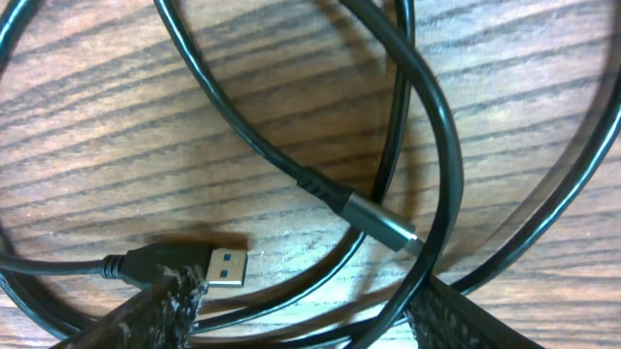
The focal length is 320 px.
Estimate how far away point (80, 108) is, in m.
0.103
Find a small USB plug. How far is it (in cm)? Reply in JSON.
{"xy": [229, 260], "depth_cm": 10.7}
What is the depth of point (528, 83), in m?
0.087
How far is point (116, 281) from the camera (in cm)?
12.1
